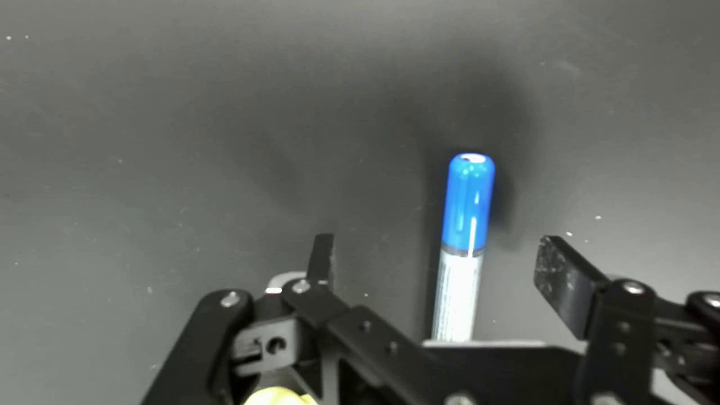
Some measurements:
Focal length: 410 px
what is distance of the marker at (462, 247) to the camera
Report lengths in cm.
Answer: 16.9 centimeters from the camera.
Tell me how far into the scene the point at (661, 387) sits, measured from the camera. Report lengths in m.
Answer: 0.210 meters.
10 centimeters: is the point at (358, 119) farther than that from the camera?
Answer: Yes
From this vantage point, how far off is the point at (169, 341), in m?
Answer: Close to 0.225 meters.
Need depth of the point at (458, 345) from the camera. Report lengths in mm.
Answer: Looks like 98 millimeters.
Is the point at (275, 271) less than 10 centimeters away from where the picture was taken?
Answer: No
